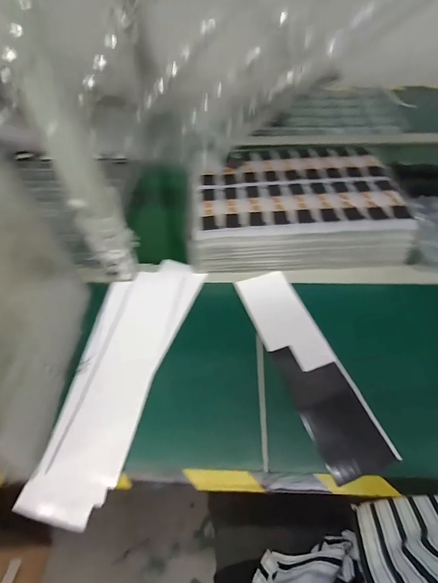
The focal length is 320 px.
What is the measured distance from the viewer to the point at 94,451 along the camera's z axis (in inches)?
15.43

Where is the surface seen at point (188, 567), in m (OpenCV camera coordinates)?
(-0.085, 0.774, 0.905)

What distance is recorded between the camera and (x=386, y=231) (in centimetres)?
52.2

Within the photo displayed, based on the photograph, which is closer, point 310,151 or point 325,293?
point 310,151

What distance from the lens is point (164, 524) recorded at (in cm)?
95.0

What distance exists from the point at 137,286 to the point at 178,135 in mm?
328

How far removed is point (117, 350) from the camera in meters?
0.470

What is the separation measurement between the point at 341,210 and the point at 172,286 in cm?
30.1

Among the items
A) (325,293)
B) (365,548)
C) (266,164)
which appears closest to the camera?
(365,548)

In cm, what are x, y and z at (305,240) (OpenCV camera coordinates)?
(13.5, -8.0, 50.3)

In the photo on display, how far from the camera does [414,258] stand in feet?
1.817

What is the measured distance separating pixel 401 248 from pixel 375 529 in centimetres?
41.2

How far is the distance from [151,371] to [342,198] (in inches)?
16.46

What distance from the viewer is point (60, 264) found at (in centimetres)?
47.7

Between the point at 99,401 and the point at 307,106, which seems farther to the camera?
the point at 307,106

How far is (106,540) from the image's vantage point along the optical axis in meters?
0.907

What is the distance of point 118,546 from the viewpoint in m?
0.900

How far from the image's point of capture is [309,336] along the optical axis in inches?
18.27

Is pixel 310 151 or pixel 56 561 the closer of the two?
pixel 310 151

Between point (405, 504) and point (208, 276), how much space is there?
392mm

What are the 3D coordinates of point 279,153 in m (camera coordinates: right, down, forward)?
(0.120, -0.273, 0.642)

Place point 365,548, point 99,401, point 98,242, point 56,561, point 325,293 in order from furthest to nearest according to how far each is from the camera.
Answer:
point 56,561
point 325,293
point 98,242
point 99,401
point 365,548

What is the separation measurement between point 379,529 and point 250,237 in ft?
1.298
